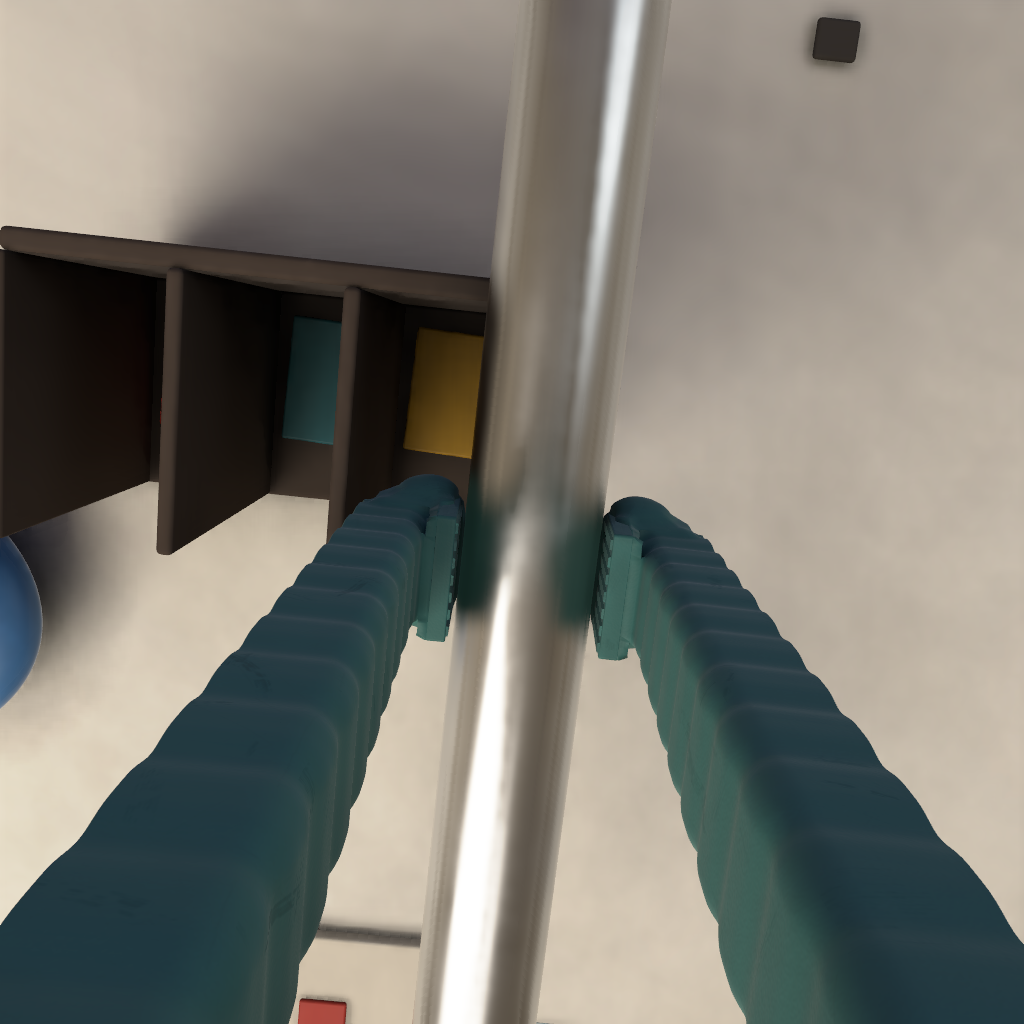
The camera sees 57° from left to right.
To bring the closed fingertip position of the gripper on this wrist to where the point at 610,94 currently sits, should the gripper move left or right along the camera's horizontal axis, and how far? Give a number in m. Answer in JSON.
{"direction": "right", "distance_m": 0.022}

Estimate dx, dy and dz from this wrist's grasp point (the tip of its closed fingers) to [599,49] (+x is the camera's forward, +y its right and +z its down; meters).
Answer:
(-0.049, 0.019, -0.142)

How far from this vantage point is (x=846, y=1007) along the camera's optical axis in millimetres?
87

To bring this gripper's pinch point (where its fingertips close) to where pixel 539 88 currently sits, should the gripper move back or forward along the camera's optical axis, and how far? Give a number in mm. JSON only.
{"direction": "back", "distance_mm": 43}

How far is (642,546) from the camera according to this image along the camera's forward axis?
0.28 m

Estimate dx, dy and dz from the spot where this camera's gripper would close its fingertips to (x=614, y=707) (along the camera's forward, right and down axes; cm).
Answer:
(18.9, 4.9, 8.7)

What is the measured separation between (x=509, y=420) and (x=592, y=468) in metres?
0.03

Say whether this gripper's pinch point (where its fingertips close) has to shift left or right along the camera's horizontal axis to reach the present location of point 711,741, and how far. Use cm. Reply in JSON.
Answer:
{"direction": "right", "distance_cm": 2.8}

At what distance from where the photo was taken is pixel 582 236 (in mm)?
262

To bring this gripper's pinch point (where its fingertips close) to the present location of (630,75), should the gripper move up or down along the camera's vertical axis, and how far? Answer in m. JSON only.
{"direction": "up", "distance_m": 0.137}

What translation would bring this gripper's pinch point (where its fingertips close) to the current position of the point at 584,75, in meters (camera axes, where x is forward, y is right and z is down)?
(-0.048, 0.015, -0.135)

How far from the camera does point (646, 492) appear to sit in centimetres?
47.2

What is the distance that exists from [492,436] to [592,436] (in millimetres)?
30

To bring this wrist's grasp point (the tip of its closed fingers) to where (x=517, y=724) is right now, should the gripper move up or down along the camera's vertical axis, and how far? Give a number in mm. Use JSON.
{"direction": "down", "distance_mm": 49}

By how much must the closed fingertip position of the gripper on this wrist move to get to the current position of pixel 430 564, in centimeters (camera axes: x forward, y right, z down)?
(-3.3, -2.9, -0.1)

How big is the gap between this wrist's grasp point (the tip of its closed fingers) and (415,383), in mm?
179

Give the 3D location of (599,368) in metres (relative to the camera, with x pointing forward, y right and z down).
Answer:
(0.274, 0.026, -0.042)

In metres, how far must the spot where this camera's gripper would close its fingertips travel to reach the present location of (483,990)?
0.14

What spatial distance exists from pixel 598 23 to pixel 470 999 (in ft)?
0.98

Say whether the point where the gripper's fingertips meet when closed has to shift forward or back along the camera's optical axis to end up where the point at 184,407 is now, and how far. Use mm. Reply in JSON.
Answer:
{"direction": "forward", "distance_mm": 27}
